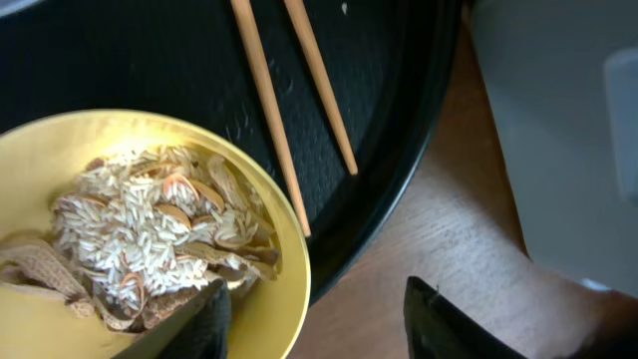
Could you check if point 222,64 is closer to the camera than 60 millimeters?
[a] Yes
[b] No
b
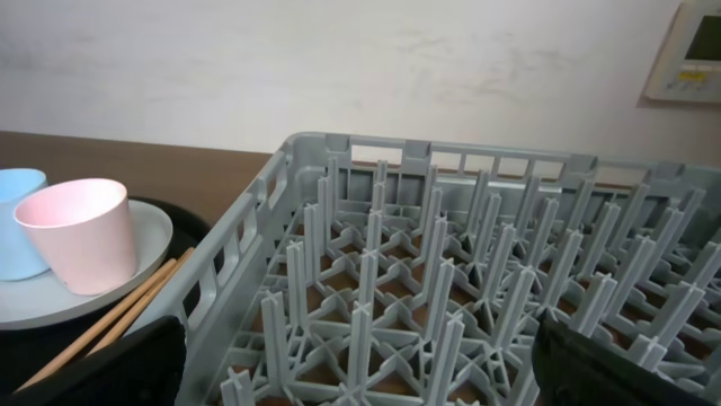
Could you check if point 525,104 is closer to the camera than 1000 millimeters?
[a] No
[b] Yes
b
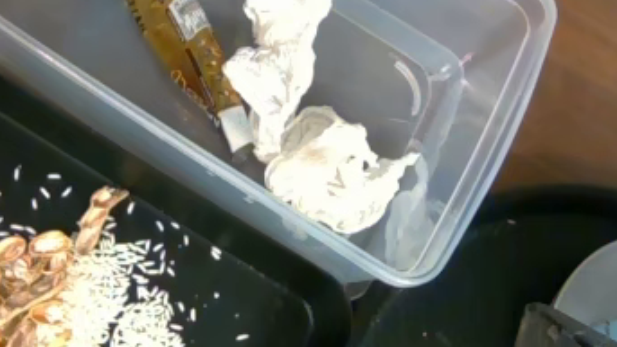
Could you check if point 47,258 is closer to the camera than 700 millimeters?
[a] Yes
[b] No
a
